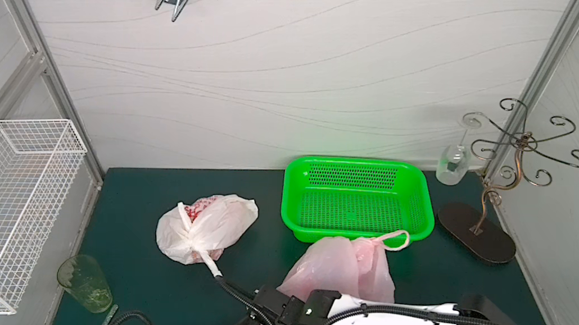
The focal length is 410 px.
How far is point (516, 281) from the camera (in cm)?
103.4
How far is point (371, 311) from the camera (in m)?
0.563
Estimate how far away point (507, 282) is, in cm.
102.1
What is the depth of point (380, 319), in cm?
54.8
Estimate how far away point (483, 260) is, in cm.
102.8
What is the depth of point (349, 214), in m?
1.139
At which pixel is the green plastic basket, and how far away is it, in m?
(323, 196), 1.181 m
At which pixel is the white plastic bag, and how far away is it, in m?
(197, 232), 0.951 m
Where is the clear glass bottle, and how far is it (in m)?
(454, 164), 0.983 m
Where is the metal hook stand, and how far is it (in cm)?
(458, 222), 109.7 cm
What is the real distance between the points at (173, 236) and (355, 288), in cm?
43.9
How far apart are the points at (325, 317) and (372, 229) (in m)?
0.548
